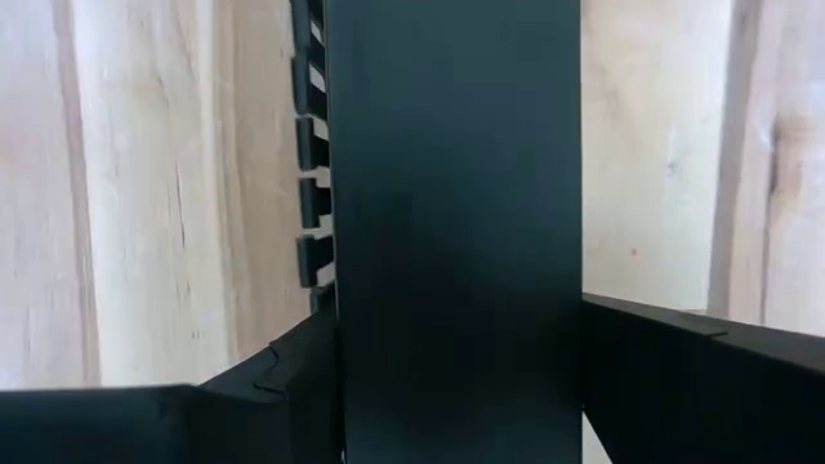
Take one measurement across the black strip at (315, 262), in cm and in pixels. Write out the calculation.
Physical span ~ 1.7 cm
Edge pixels: (315, 239), (315, 285)
Span in pixels = 285 - 239 = 46 px
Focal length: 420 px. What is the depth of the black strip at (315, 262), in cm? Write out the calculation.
Distance = focal length * physical span / span in pixels = 420 * 1.7 / 46 = 15.5 cm
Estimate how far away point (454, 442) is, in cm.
8.6
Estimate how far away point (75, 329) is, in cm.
15.8
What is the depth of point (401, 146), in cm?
8.1
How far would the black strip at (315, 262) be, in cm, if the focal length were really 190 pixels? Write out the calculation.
Distance = focal length * physical span / span in pixels = 190 * 1.7 / 46 = 7.0 cm
